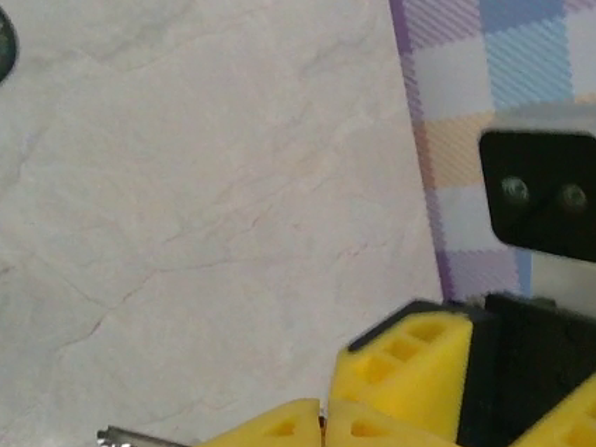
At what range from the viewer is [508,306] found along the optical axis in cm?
17.7

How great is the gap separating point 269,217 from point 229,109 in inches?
3.23

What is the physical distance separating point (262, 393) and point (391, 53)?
15.32 inches

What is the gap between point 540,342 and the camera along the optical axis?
0.169 m

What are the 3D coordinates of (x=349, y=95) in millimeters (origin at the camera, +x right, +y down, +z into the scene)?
(49, -119, 512)

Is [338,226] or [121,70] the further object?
[338,226]

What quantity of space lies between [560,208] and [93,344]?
8.86 inches

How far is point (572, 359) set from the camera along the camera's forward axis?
16.1cm

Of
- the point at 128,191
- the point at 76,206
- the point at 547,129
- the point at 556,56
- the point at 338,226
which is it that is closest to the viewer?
the point at 547,129

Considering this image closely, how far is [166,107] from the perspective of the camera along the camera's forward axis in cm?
32.6

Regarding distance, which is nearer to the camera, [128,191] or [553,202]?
[553,202]

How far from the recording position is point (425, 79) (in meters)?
0.679

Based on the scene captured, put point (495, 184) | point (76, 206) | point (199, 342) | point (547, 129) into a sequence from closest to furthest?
point (547, 129)
point (495, 184)
point (76, 206)
point (199, 342)

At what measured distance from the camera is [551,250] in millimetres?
163

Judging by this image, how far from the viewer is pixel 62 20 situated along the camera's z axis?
0.274 meters

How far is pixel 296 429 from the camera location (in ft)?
0.261

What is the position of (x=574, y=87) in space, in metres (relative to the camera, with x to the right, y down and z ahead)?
(0.306, -0.151, 0.595)

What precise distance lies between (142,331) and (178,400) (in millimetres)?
50

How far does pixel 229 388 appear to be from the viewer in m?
0.356

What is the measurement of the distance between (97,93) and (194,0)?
0.104m

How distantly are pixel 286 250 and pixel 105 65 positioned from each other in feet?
0.607

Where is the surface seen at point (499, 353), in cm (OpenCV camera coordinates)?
(6.7, 4.3, 17.9)

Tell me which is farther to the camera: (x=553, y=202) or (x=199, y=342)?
(x=199, y=342)
